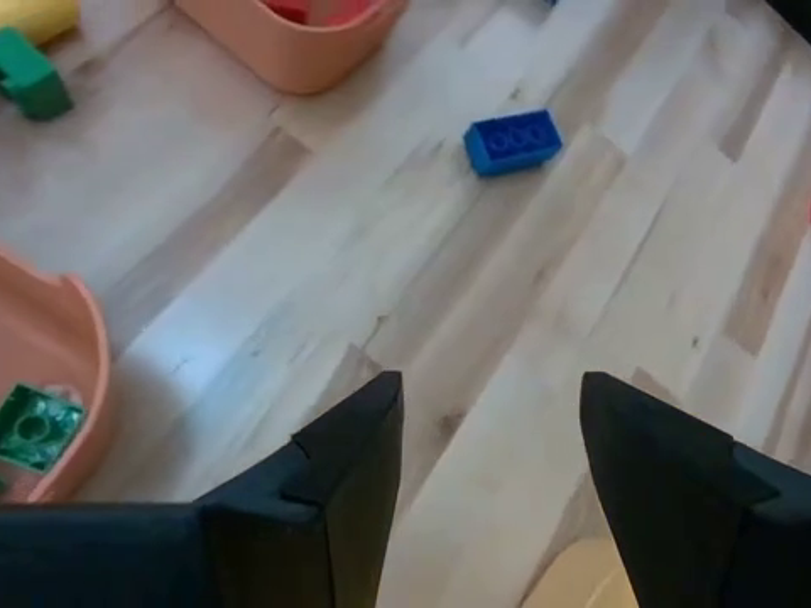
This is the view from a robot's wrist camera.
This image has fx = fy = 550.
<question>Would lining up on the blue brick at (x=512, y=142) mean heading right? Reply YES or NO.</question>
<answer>YES</answer>
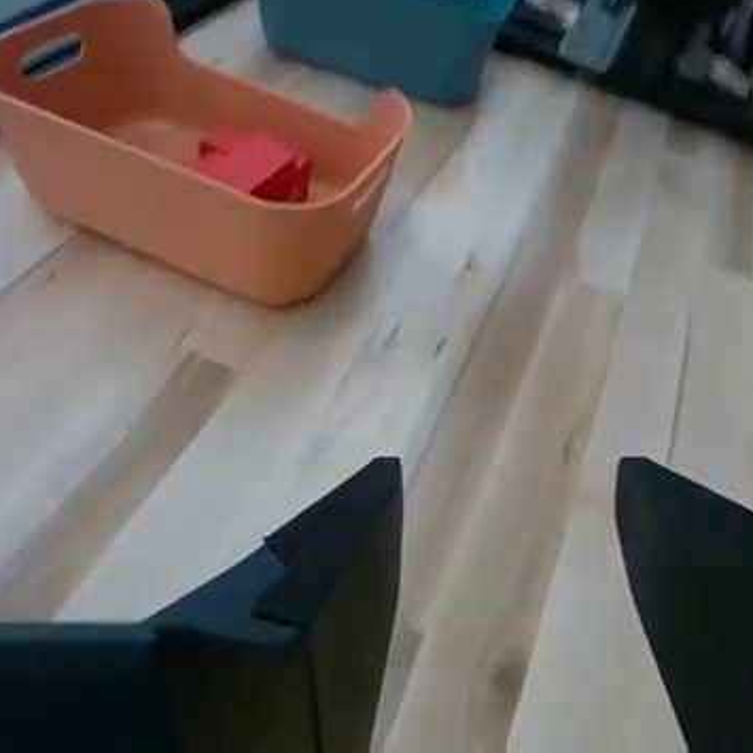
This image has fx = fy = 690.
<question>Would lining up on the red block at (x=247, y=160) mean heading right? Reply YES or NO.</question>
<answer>NO</answer>
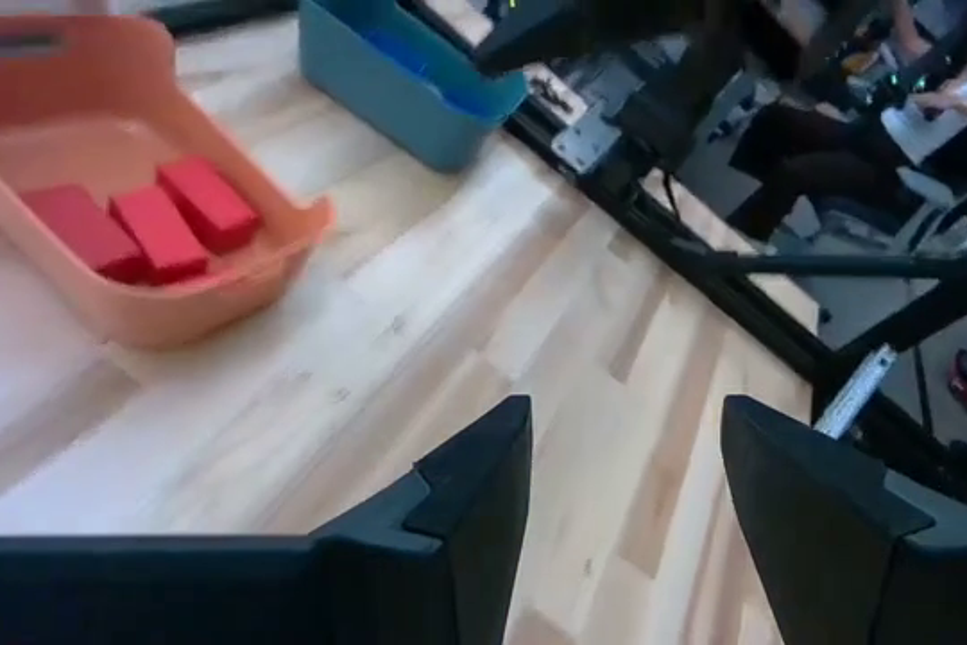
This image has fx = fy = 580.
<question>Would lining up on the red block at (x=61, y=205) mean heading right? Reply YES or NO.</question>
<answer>NO</answer>
